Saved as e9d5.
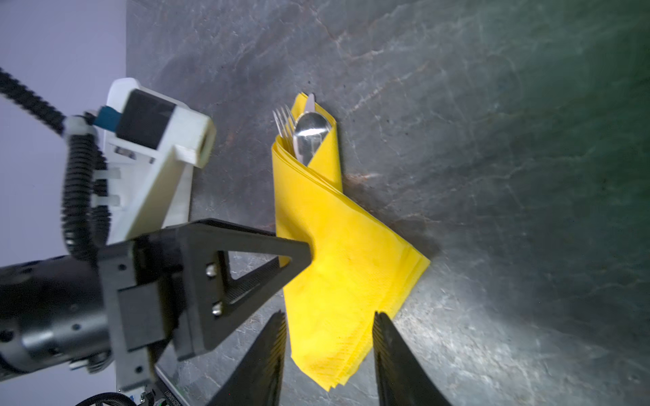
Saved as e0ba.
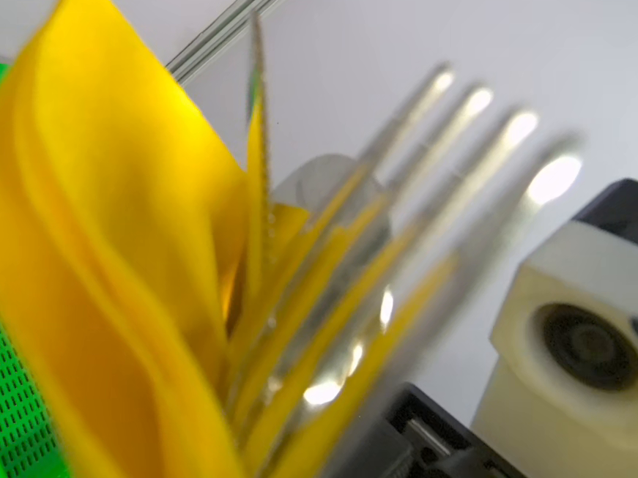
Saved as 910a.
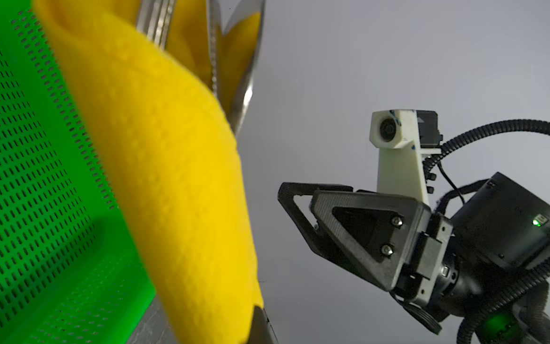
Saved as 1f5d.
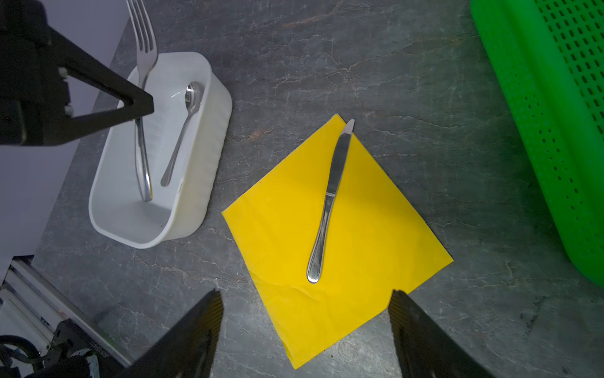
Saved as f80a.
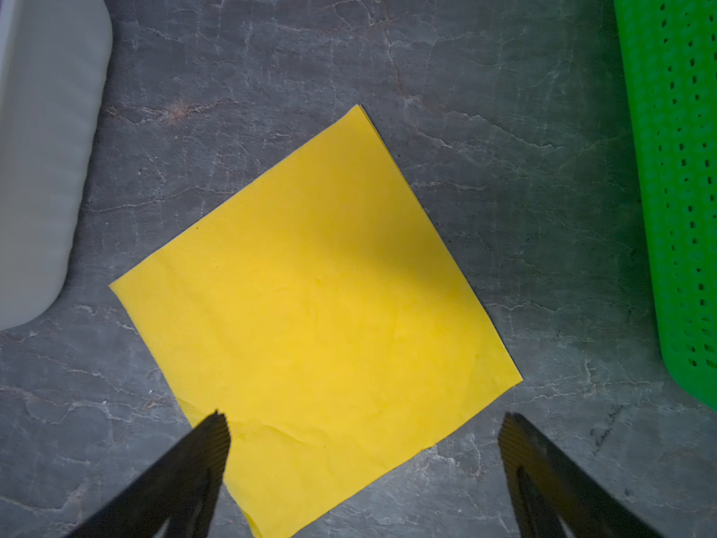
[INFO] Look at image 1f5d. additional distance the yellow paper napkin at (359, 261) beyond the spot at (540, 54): 9.9 cm.
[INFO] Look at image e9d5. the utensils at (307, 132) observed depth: 17.7 cm.
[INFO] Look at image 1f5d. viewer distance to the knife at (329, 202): 25.4 cm.
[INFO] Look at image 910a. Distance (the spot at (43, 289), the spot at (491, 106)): 70.9 cm.
